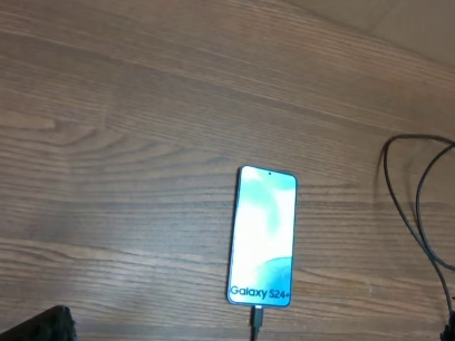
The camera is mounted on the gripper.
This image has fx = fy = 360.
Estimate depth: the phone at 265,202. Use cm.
roughly 42.9 cm
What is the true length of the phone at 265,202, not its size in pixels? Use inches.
roughly 6.2 in
